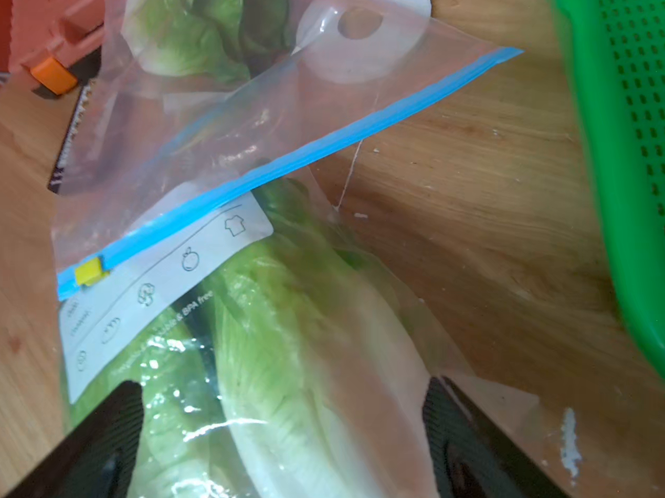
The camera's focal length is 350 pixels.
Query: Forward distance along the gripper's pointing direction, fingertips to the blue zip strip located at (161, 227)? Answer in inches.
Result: Around 4.0 inches to go.
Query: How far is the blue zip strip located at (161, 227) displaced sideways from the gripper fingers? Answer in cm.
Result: Should be 6.9 centimeters left.
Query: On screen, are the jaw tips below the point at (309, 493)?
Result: No.
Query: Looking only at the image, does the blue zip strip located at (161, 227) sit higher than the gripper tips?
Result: Yes.
